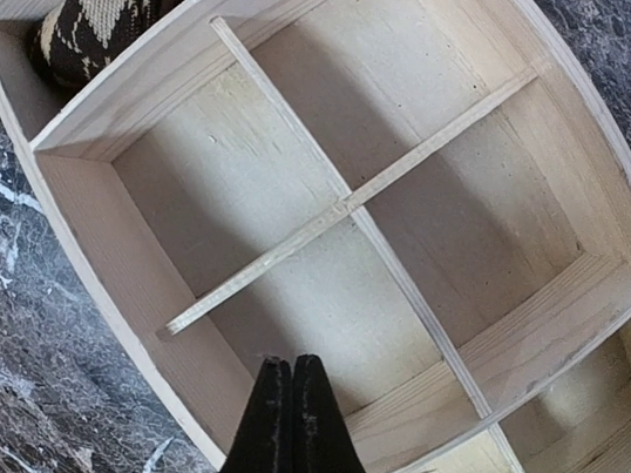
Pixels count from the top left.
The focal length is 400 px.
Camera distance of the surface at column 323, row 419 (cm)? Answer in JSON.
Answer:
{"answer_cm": 5.7}
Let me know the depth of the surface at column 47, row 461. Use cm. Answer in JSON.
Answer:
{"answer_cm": 17.8}
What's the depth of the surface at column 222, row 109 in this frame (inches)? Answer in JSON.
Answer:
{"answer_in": 6.1}
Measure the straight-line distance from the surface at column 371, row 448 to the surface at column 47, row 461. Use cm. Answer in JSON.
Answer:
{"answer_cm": 19.7}
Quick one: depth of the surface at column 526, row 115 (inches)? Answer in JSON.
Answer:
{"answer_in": 5.3}
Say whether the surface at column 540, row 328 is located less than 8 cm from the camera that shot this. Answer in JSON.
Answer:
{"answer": false}
